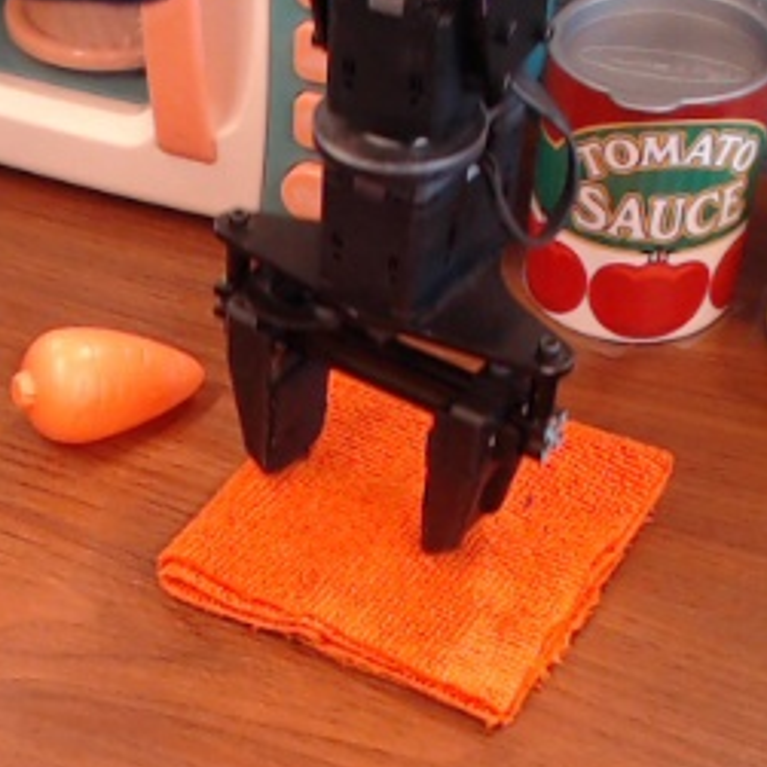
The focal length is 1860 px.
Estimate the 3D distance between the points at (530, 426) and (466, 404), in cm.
1.6
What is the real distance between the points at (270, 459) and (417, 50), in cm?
13.5
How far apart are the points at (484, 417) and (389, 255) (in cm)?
4.4
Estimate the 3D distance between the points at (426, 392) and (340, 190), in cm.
5.7
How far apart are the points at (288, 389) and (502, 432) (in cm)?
6.9
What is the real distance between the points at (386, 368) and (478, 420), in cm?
3.5
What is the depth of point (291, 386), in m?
0.50
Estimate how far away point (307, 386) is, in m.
0.50
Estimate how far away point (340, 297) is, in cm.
45.2
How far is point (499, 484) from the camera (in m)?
0.48
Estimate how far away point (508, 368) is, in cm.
44.9
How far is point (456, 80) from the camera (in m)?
0.41
